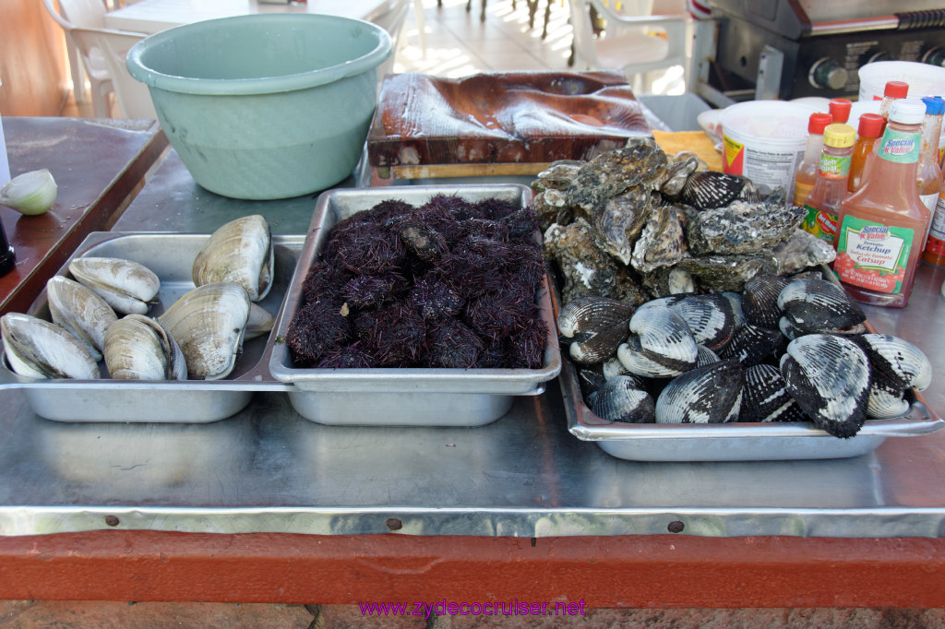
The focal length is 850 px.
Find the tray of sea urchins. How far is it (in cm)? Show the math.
Location: (417, 309)
Edges: (269, 360), (544, 267)
Size in pixels = sqrt((544 - 269)^2 + (360 - 267)^2) = 290 px
Actual size: about 28.5 cm
Distance = focal length * actual size / size in pixels = 850 * 28.5 / 290 = 83.5 cm
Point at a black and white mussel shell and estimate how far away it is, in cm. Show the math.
Location: (829, 382)
Edges: (804, 337), (856, 433)
Size in pixels = sqrt((856 - 804)^2 + (433 - 337)^2) = 109 px
Actual size: about 9.8 cm
Distance = focal length * actual size / size in pixels = 850 * 9.8 / 109 = 76.4 cm
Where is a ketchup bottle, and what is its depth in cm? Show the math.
Location: (884, 218)
Edges: (869, 302), (907, 99)
Size in pixels = sqrt((907 - 869)^2 + (302 - 99)^2) = 207 px
Actual size: about 23.2 cm
Distance = focal length * actual size / size in pixels = 850 * 23.2 / 207 = 95.3 cm
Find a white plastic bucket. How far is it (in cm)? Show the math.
Location: (765, 141)
Edges: (761, 185), (770, 100)
Size in pixels = sqrt((770 - 761)^2 + (185 - 100)^2) = 85 px
Actual size: about 11.5 cm
Distance = focal length * actual size / size in pixels = 850 * 11.5 / 85 = 115.0 cm
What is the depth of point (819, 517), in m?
0.775
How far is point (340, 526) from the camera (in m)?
0.786
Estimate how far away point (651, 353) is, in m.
0.808
